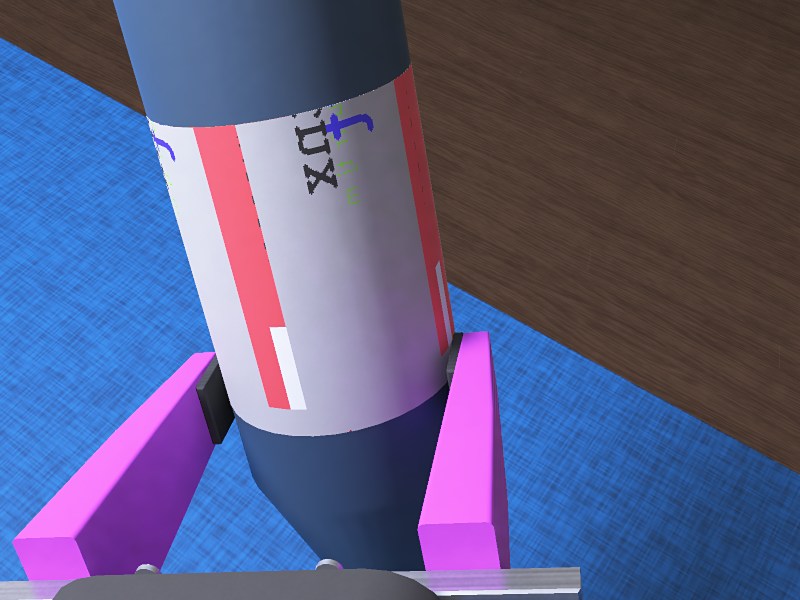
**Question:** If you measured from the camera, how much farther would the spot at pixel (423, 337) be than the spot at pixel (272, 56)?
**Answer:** ~3.9 centimetres

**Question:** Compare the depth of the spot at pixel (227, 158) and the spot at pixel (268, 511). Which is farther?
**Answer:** The spot at pixel (268, 511)

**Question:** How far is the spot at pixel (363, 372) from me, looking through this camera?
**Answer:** ~21.7 centimetres

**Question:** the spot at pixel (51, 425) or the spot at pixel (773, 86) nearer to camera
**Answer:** The spot at pixel (51, 425)

